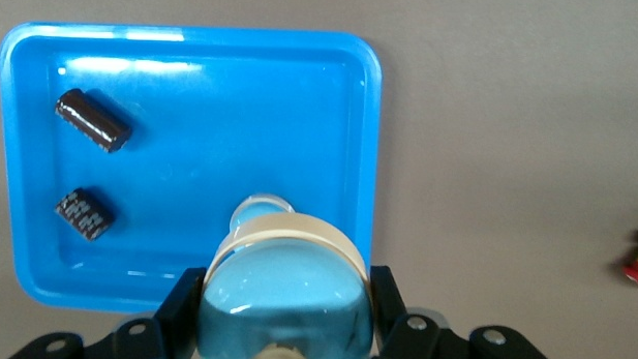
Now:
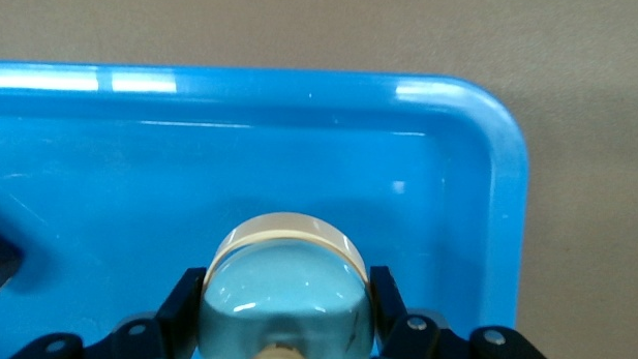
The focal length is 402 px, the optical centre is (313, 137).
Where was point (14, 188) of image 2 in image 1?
[126, 93]
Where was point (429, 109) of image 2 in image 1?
[335, 48]
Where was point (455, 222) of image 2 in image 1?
[354, 108]
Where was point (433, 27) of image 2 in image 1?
[346, 8]
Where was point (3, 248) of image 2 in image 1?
[122, 124]
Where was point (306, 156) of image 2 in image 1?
[280, 75]
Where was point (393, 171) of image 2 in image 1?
[325, 83]
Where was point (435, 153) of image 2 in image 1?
[346, 73]
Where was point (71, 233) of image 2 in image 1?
[157, 117]
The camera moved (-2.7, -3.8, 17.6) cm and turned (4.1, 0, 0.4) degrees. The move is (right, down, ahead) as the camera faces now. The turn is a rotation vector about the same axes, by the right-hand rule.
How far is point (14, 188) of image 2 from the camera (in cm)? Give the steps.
In image 1: (126, 93)
Lens distortion: small
Corrected for the turn = (126, 93) rotated by (-4.1, 0, -0.4) degrees = (127, 123)
Shift in x = 127 − 14 = 113 px
Pixels from centre = 127 − 313 = -186 px
Depth = (focal length × move right − pixels from centre × move ahead) ÷ shift = (402 × (-2.7) − (-186) × 17.6) ÷ 113 = (-1085.4 − (-3273.6)) ÷ 113 = 2188.2 ÷ 113 = 19.4 cm
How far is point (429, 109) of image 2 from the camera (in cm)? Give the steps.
In image 1: (335, 48)
Lens distortion: small
Corrected for the turn = (335, 48) rotated by (-4.1, 0, -0.4) degrees = (334, 78)
Shift in x = 334 − 429 = -95 px
Pixels from centre = 334 − 313 = 21 px
Depth = (focal length × move right − pixels from centre × move ahead) ÷ shift = (402 × (-2.7) − 21 × 17.6) ÷ (-95) = (-1085.4 − 369.6) ÷ (-95) = -1455 ÷ (-95) = 15.3 cm
